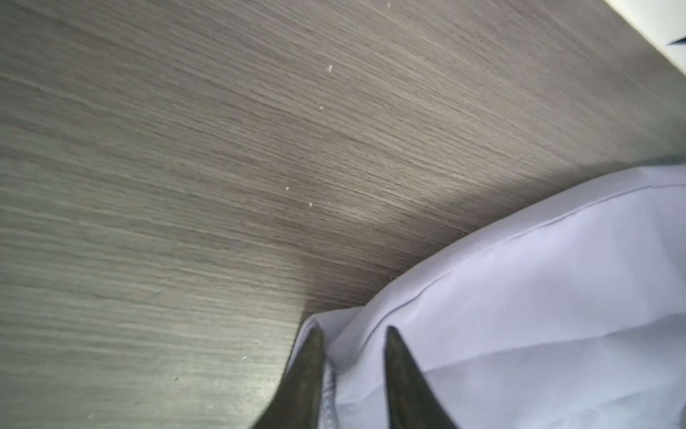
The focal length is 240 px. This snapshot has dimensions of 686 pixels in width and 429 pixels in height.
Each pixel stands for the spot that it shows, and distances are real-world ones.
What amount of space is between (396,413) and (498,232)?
116 mm

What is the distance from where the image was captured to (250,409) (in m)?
0.127

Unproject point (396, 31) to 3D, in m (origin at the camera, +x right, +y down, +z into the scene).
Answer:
(0.029, -0.102, 0.149)

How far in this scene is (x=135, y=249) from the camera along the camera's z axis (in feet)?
0.364

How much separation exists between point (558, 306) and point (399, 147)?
0.492ft

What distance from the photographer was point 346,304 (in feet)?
0.467

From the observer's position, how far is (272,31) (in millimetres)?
127

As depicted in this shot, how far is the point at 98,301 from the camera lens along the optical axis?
0.352ft

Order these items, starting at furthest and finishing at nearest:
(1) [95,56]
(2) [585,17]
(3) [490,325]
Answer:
(2) [585,17]
(3) [490,325]
(1) [95,56]

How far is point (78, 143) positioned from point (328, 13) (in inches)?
5.32

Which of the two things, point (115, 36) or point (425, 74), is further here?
point (425, 74)

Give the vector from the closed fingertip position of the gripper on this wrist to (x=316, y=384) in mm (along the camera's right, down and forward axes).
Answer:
(-11, 3, -19)

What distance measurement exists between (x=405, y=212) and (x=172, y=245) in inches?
5.03

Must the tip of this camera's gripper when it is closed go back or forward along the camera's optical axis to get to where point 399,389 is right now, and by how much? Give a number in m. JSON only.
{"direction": "back", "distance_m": 0.029}

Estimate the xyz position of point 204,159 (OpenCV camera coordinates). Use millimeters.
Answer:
(-72, -22, 119)

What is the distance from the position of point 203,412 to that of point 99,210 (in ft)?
0.339

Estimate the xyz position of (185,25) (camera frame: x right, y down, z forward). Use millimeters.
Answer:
(-79, -82, 115)

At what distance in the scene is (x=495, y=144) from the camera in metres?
0.174

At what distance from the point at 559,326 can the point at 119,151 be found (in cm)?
27.5

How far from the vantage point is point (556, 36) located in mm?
191

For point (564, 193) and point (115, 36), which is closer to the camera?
point (115, 36)

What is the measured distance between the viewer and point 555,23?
191mm

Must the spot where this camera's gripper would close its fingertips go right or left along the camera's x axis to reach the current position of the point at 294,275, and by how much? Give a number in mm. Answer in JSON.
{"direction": "left", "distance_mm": 30}

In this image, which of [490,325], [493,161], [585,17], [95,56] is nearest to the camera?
[95,56]

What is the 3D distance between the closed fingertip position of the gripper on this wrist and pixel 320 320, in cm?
4.5

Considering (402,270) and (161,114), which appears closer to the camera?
(161,114)

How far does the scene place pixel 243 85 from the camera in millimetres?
124
